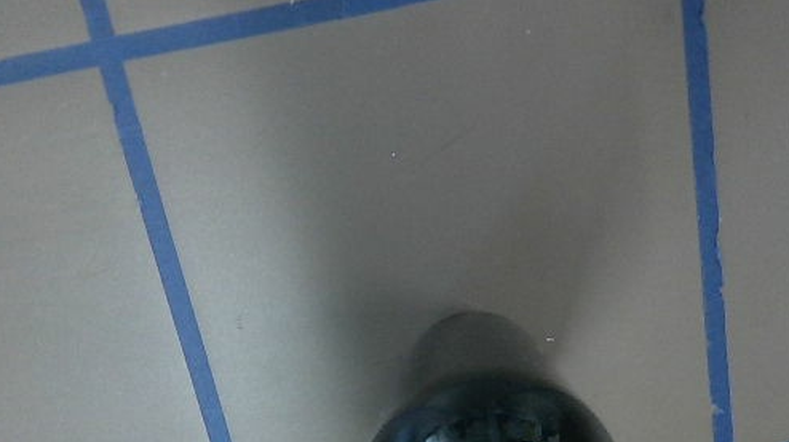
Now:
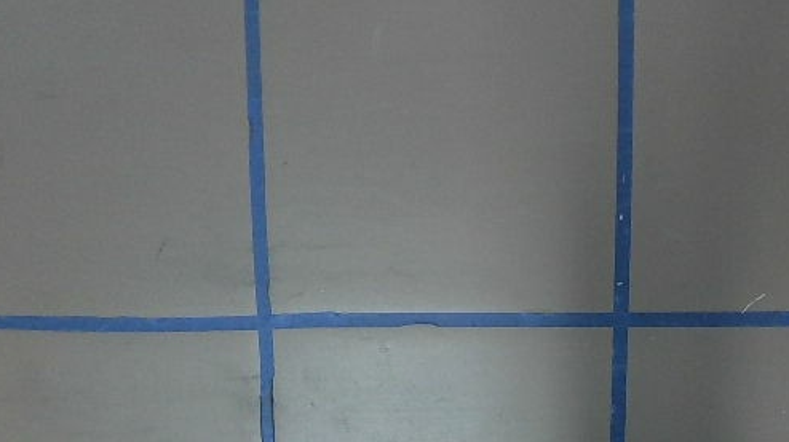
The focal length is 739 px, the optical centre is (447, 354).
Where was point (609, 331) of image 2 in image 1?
[94, 74]
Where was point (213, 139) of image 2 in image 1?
out of view
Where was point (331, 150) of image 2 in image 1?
out of view
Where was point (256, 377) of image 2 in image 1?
out of view
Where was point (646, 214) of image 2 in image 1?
out of view
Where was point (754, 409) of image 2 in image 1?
[351, 158]
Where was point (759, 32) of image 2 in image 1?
out of view
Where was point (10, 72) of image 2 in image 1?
out of view
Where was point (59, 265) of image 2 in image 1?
out of view
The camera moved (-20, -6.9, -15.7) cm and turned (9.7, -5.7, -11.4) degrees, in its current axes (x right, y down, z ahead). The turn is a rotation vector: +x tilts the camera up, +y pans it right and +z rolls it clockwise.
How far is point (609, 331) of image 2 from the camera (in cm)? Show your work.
Same point in image 1: (94, 74)
Lens distortion: small
Corrected for the turn = (94, 74) rotated by (-9.7, 5.7, 11.4) degrees = (240, 166)
Shift in x = 240 - 609 = -369 px
Pixels from centre = 240 - 447 = -207 px
Depth = (focal length * move right - pixels from centre * move ahead) / shift = (739 * (-20) - (-207) * (-15.7)) / (-369) = (-14780 - 3249.9) / (-369) = -18029.9 / (-369) = 48.9 cm
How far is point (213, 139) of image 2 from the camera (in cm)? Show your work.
Same point in image 1: out of view, so can't triangulate
Depth: about 49.2 cm
